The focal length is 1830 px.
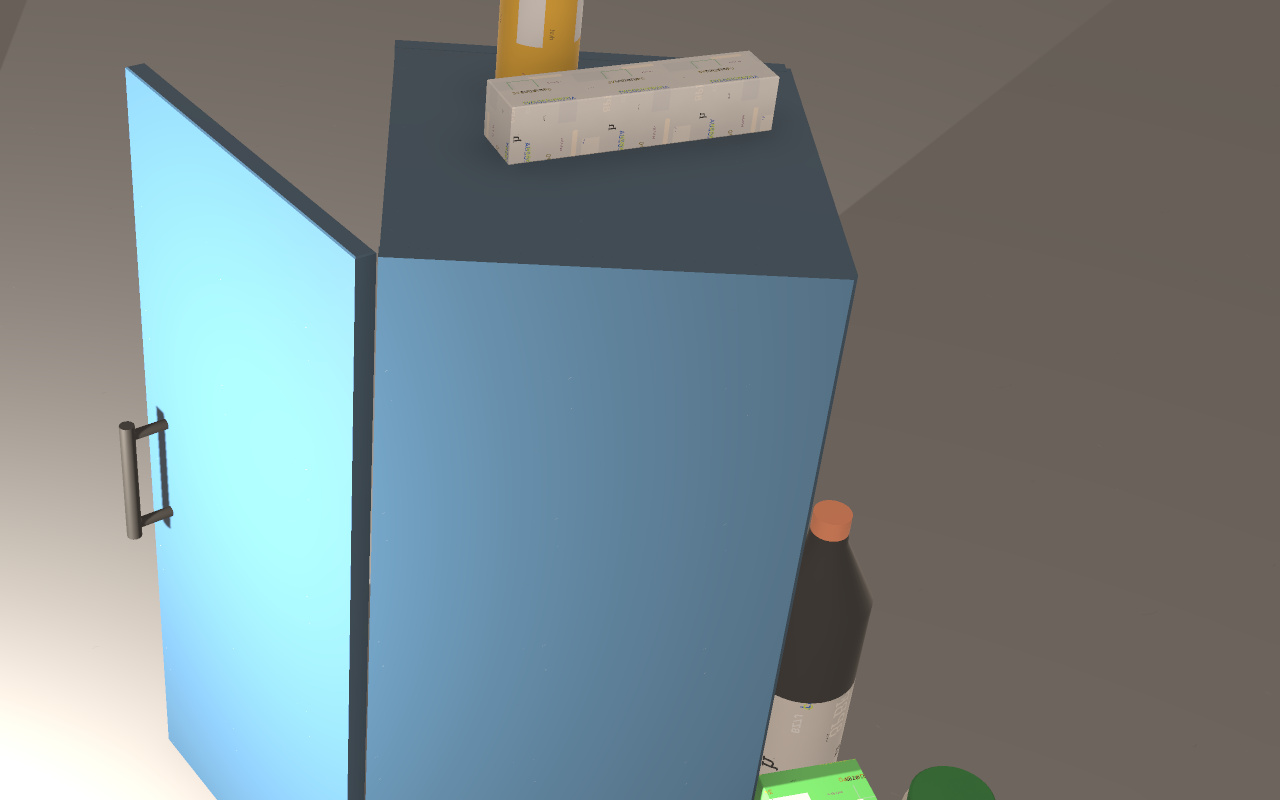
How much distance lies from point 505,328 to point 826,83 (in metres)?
1.768

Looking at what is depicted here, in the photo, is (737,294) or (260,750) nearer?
(737,294)

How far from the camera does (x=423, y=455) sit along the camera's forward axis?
110.6 cm

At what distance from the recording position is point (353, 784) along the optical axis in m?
1.268

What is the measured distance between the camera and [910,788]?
1.437 meters

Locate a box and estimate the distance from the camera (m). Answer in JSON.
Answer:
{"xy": [628, 106], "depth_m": 1.142}

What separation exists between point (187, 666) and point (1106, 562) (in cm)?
93.2

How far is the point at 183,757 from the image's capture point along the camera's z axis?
1521 mm

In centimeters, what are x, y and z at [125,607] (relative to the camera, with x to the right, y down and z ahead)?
(-46.7, 18.8, 166.4)

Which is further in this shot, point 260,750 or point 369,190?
point 369,190

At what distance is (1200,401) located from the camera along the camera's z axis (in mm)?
2127

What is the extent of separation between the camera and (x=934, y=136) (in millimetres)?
2626

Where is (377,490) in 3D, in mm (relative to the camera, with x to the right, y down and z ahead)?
(-160, 55, 1119)

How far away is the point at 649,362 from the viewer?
42.48 inches

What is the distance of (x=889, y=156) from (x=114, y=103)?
105.9cm

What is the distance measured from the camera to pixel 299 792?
52.72 inches

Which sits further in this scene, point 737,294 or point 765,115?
point 765,115

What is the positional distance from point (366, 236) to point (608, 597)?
1.149 meters
